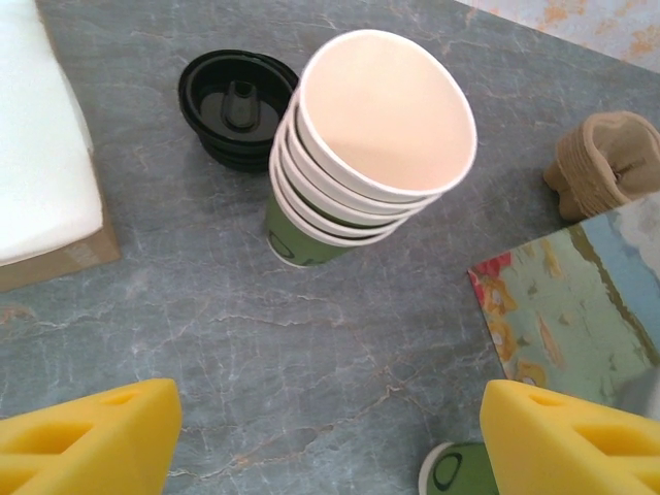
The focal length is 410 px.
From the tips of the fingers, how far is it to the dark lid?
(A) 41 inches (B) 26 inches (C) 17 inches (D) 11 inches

(D) 11 inches

